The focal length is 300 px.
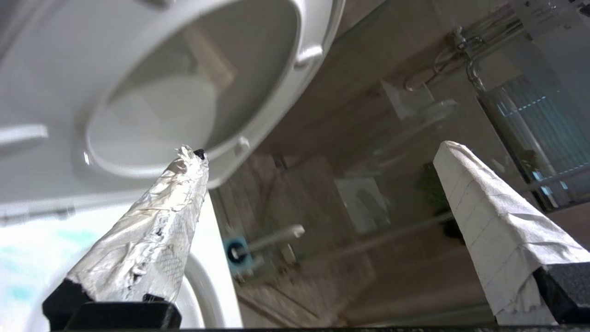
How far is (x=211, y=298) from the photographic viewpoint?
58.4cm

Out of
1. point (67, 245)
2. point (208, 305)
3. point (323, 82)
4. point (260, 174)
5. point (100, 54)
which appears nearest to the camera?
point (100, 54)

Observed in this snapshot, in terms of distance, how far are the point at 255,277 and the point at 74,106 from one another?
84.7 centimetres

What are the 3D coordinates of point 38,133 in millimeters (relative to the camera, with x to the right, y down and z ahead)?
(-245, -38, 282)

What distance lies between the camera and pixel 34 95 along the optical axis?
0.820ft

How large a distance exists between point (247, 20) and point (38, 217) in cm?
37.5

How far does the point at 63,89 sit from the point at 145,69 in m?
0.08

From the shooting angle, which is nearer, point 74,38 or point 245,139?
point 74,38

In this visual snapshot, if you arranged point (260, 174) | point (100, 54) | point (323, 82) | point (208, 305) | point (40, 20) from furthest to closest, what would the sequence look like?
point (260, 174)
point (323, 82)
point (208, 305)
point (100, 54)
point (40, 20)

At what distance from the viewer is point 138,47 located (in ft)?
0.84

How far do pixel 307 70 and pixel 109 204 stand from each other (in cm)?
37.0

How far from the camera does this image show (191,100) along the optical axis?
1.318 feet

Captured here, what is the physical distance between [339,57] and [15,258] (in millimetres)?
915

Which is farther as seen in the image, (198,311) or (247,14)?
(198,311)

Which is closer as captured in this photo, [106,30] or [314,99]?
[106,30]

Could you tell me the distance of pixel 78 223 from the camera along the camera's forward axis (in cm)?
44.3

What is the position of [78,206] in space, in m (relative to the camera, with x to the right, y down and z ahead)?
(-0.310, 0.049, 0.425)

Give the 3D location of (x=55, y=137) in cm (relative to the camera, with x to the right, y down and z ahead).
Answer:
(-24.0, -3.5, 29.5)

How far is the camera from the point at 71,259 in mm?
419

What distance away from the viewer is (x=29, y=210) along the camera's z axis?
1.223 ft

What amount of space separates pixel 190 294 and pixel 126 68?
484 millimetres

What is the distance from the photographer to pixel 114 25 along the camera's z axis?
234 millimetres

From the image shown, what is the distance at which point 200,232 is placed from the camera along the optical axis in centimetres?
59.4
